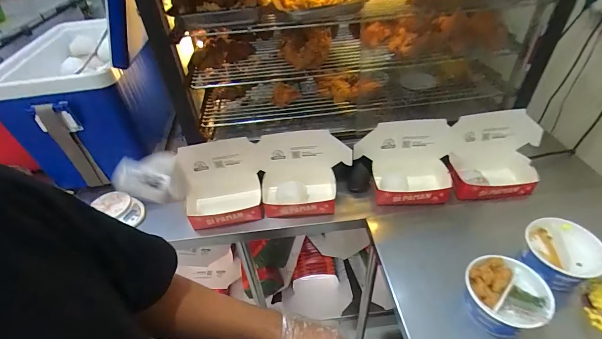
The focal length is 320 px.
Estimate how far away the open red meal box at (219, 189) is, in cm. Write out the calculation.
Edges: (216, 140), (230, 224)
Physical size ≈ 22.3 cm
Size in pixels = sqrt((230 - 216)^2 + (224 - 140)^2) = 85 px
Depth = focal length * physical size / size in pixels = 320 * 22.3 / 85 = 84.0 cm
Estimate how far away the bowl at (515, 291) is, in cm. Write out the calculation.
Edges: (465, 296), (554, 296)
Physical size ≈ 15.7 cm
Size in pixels = 554 - 465 = 89 px
Depth = focal length * physical size / size in pixels = 320 * 15.7 / 89 = 56.4 cm
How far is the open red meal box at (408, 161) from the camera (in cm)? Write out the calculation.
Edges: (353, 150), (449, 150)
Physical size ≈ 24.6 cm
Size in pixels = 449 - 353 = 96 px
Depth = focal length * physical size / size in pixels = 320 * 24.6 / 96 = 82.0 cm
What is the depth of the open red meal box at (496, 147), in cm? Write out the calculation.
Edges: (449, 139), (542, 139)
Physical size ≈ 23.1 cm
Size in pixels = 542 - 449 = 93 px
Depth = focal length * physical size / size in pixels = 320 * 23.1 / 93 = 79.5 cm
